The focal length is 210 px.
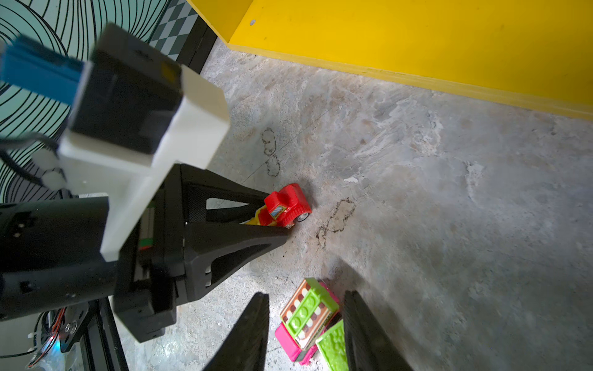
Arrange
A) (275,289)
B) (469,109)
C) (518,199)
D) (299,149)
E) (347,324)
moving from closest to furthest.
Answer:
1. (347,324)
2. (518,199)
3. (469,109)
4. (275,289)
5. (299,149)

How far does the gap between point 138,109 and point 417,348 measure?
0.18 metres

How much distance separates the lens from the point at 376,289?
140mm

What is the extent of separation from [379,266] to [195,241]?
12.0 cm

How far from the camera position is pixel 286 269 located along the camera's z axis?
0.17 meters

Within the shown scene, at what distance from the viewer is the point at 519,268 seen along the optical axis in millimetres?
112

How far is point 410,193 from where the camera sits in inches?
5.75

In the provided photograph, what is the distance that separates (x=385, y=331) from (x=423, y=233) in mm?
63

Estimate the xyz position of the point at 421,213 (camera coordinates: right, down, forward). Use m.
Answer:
(0.080, 0.019, 0.140)

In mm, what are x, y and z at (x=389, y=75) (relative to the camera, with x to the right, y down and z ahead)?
(73, -83, 174)

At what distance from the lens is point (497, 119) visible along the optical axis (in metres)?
0.13

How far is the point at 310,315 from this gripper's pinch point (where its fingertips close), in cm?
3.8

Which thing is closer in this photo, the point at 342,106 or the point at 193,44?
the point at 342,106

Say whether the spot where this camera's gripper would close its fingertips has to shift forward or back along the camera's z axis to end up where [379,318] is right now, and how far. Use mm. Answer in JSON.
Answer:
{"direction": "forward", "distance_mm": 40}

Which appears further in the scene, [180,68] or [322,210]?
[322,210]

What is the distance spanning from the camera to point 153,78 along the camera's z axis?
80 millimetres

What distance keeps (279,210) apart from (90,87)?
122 mm

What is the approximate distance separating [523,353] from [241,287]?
187mm

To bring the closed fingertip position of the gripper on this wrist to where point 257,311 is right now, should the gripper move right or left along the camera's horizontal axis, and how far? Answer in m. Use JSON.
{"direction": "left", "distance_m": 0.017}

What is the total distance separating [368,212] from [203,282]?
0.403ft

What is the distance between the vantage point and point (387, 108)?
17.0cm

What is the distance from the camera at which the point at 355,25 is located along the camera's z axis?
0.20 metres

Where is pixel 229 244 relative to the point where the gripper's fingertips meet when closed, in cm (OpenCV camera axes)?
(-4.6, -1.4, 3.7)

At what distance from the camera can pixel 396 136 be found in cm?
16.1

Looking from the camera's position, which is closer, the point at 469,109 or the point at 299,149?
the point at 469,109

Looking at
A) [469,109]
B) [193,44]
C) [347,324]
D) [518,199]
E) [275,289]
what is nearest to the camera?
[347,324]

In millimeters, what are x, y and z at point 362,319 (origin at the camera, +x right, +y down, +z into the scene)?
(22, 46, 74)
